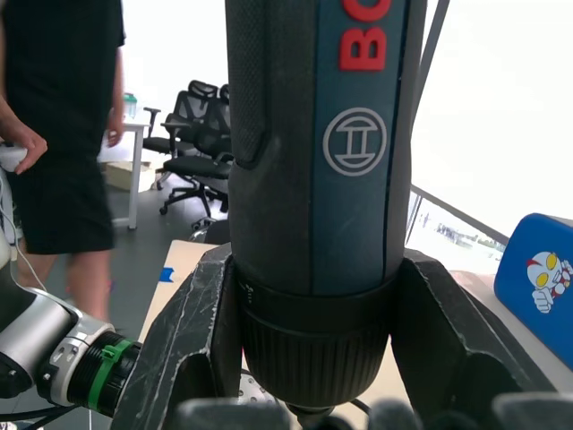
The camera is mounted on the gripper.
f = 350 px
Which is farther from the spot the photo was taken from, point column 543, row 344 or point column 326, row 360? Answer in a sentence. The farther one is point column 543, row 344.
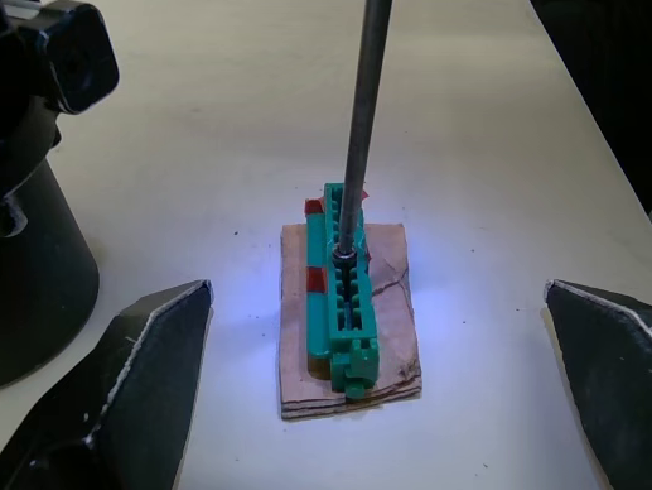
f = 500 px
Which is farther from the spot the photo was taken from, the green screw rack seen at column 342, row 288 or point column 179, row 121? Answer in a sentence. The farther one is point column 179, row 121.
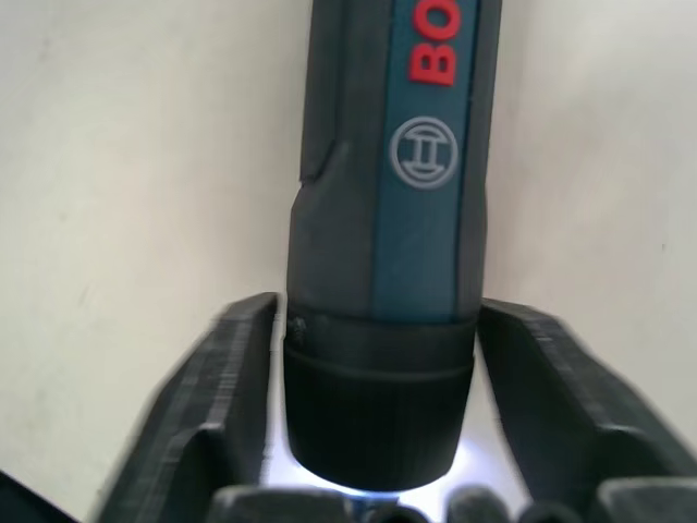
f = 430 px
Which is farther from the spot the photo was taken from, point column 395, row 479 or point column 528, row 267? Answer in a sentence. The farther one is point column 528, row 267.
